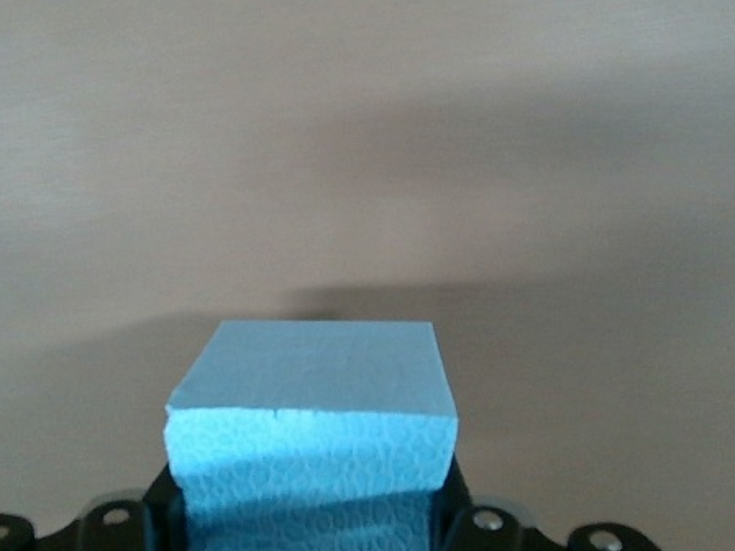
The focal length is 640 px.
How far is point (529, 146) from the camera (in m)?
0.226
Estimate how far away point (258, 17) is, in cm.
21.3
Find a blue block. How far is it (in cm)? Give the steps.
Location: (310, 428)
Edges: (174, 477), (445, 477)
Size in pixels = 445 - 174 = 271 px
True size ≈ 5.1 cm
Distance = focal length · true size / size in pixels = 640 · 5.1 / 271 = 12.0 cm
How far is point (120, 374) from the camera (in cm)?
22.7
